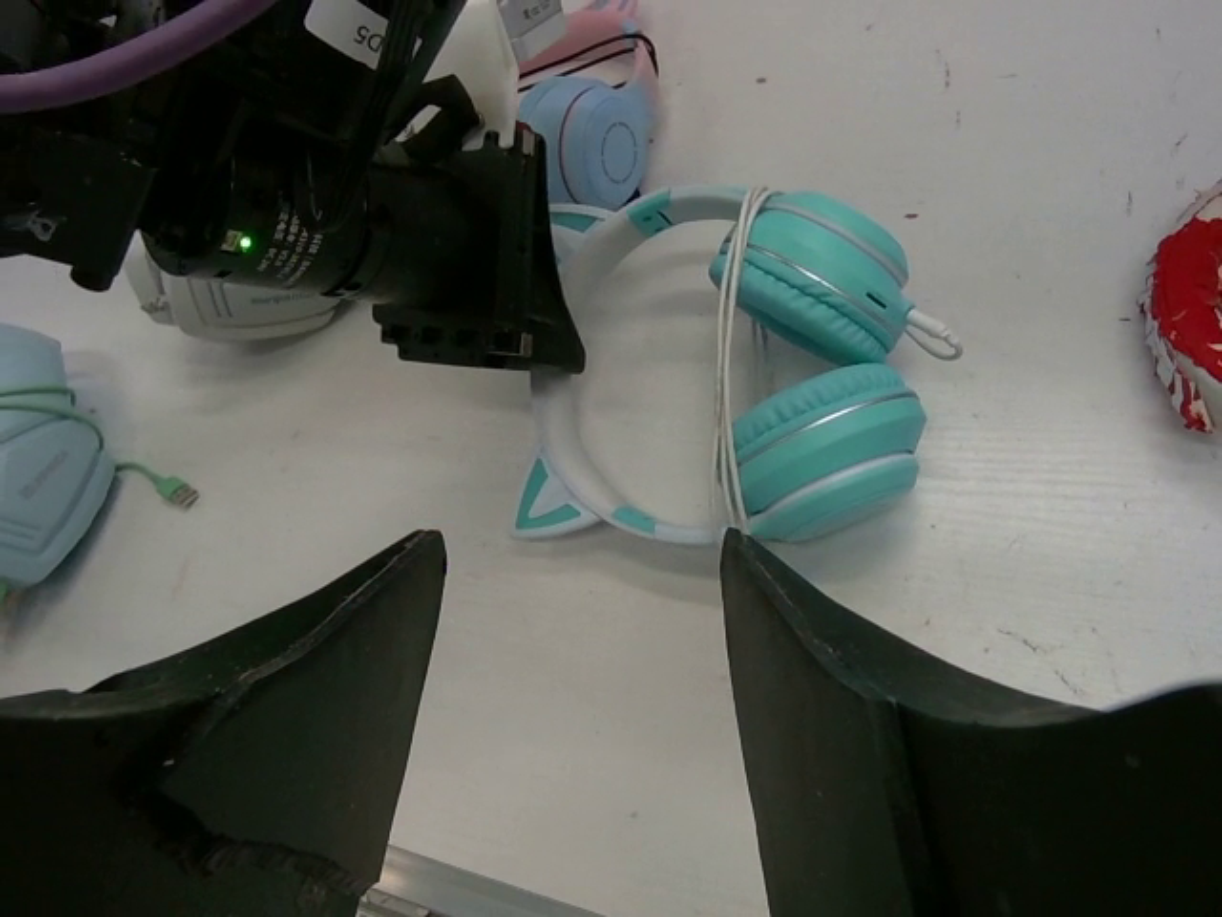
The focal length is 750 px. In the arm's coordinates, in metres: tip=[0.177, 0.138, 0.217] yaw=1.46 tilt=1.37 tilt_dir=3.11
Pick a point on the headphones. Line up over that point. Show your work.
Headphones: at (573, 467)
Going straight down, the gripper lands at: (749, 713)
Offset right in the image ≈ -0.071 m
Offset up in the image ≈ 0.112 m
Image right, in the arm's axes = (cos(yaw), sin(yaw)) = (cos(1.46), sin(1.46)) = (0.111, 0.994)
Image up, in the arm's axes = (-sin(yaw), cos(yaw)) = (-0.994, 0.111)
Move = offset right * image right + offset up * image up = -0.071 * (0.111, 0.994) + 0.112 * (-0.994, 0.111) = (-0.119, -0.058) m
Goal = tip + move = (0.177, 0.138) + (-0.119, -0.058) = (0.058, 0.080) m
Length of the move = sqrt((-0.119)^2 + (-0.058)^2) = 0.132 m
Lined up before moving (within 0.02 m)? 0.132 >= 0.02, so no
